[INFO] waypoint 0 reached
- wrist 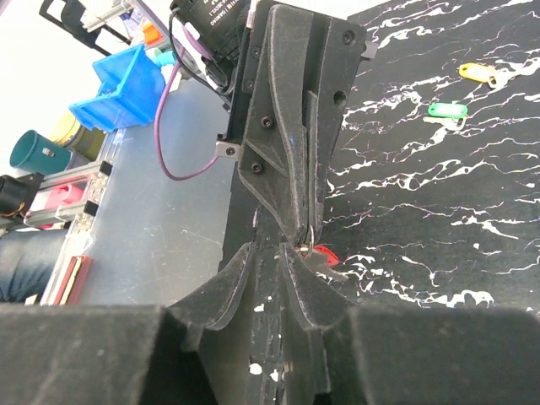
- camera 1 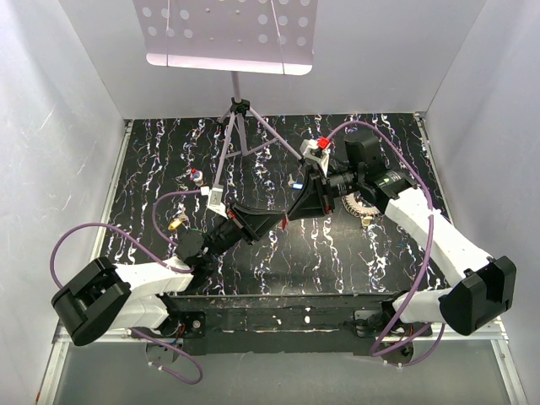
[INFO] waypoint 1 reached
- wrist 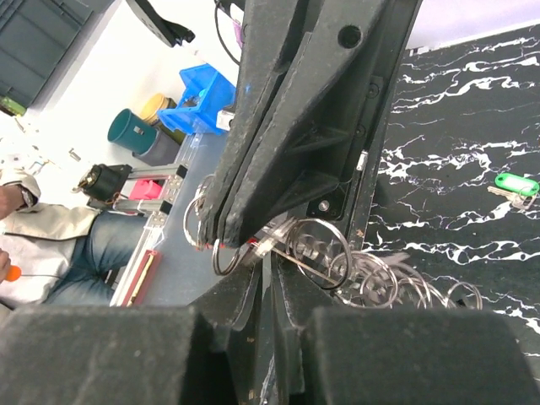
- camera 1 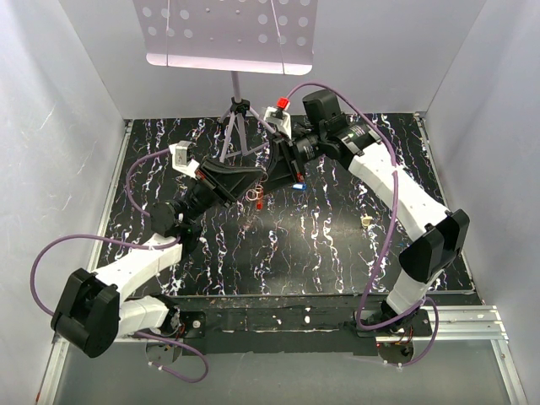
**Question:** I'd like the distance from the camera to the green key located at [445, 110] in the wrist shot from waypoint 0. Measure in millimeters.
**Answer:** 449 mm.

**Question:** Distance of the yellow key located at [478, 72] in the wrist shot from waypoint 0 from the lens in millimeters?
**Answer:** 450 mm.

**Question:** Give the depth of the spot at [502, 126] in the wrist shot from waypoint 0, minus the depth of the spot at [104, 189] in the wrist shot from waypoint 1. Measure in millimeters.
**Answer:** -603 mm.

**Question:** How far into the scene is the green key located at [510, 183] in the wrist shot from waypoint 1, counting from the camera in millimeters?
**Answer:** 424 mm.

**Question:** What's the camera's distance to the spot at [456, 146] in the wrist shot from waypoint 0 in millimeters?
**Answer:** 423 mm.

